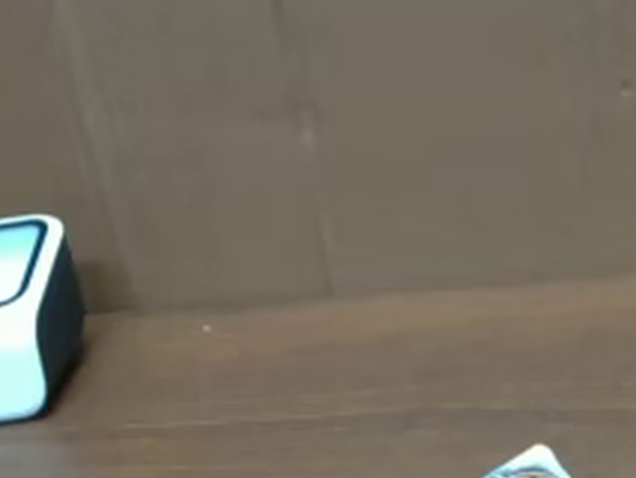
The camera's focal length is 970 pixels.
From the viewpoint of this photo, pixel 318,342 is twenty-three inches away.
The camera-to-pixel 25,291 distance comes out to twenty-two inches.
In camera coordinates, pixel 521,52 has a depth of twenty-two inches.
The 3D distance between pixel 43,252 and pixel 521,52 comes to twelve inches.
